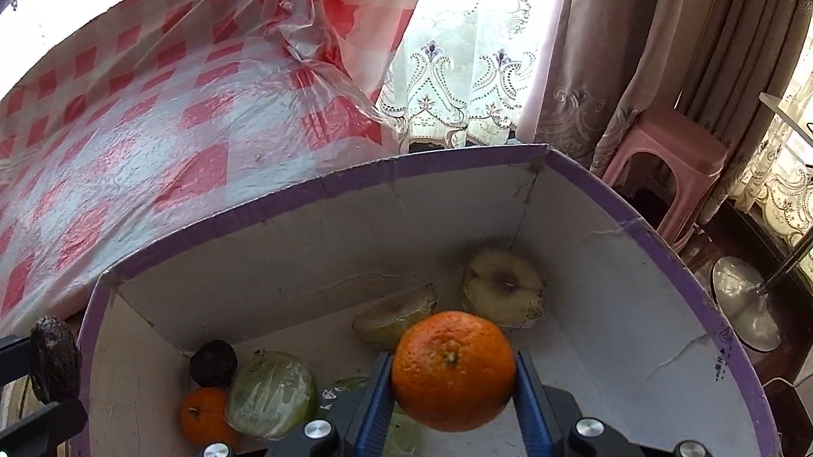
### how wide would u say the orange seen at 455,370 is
I'd say 1.5 inches.

